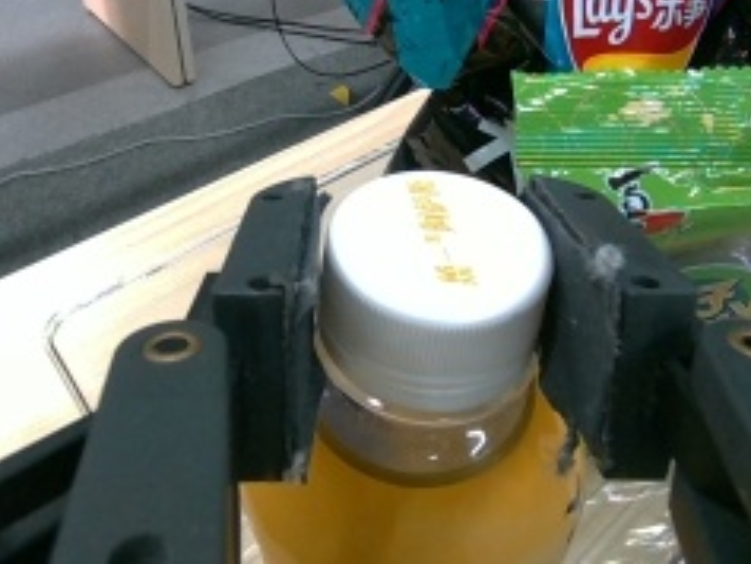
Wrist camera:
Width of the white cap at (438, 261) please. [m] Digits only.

0.024

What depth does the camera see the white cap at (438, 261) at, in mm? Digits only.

78

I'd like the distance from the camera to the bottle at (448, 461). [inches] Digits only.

3.0

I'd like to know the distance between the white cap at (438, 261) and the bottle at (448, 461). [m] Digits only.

0.022

